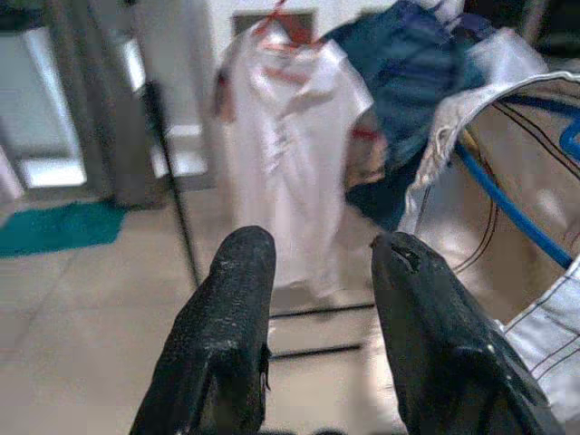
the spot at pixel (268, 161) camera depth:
28.5 inches.
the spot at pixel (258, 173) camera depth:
30.1 inches.
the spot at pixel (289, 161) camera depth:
27.8 inches.
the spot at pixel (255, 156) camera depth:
29.6 inches.
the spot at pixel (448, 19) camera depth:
24.0 inches.
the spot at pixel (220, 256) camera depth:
3.2 inches.
